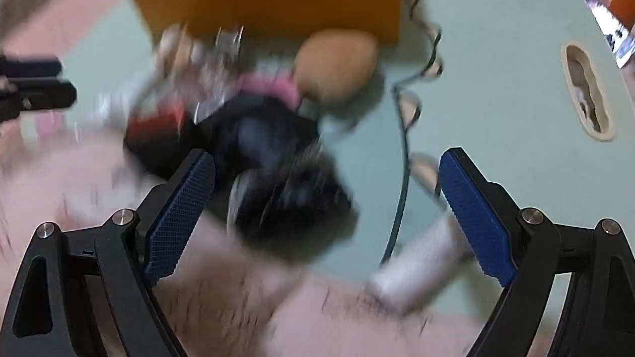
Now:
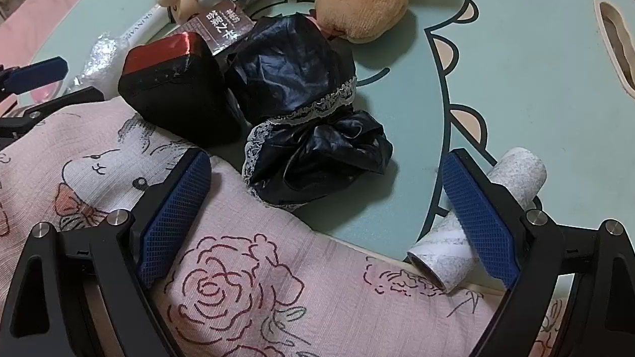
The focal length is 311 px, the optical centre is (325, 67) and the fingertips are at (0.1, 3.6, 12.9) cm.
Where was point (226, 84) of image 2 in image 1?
[211, 148]
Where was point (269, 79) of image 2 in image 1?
[247, 144]
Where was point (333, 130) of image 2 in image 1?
[300, 185]
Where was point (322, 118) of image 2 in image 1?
[292, 175]
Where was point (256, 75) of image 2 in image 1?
[237, 141]
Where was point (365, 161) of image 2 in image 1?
[329, 208]
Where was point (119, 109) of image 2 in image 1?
[118, 156]
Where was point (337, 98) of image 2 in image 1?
[304, 160]
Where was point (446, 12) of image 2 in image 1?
[414, 66]
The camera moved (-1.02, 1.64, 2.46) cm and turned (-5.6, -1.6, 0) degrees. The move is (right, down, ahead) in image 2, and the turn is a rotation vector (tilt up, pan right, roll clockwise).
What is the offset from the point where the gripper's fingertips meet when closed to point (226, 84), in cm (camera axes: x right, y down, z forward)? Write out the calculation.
Match in image 1: (211, 148)
Lens distortion: too large to triangulate
Depth by eye ≈ 12.7 cm
Right of the camera ≈ -4.2 cm
Down from the camera ≈ 0.7 cm
From the fingertips = (right, down, depth) - fingertips = (-4.2, 0.7, 12.7) - (0.1, 3.6, 12.9) = (-4.3, -2.9, -0.2) cm
If I closed now, would that point be between the fingertips? no
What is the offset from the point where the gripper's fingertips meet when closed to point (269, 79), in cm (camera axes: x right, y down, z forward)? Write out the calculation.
Match in image 1: (247, 144)
Lens distortion: too large to triangulate
Depth by eye ≈ 11.7 cm
Right of the camera = (x - centre x) * depth / focal length = (269 - 325) * 11.7 / 311 = -2.1 cm
Down from the camera = (y - centre y) * depth / focal length = (79 - 67) * 11.7 / 311 = 0.5 cm
From the fingertips = (right, down, depth) - fingertips = (-2.1, 0.5, 11.7) - (0.1, 3.6, 12.9) = (-2.2, -3.1, -1.2) cm
If I closed now, would that point be between the fingertips? no
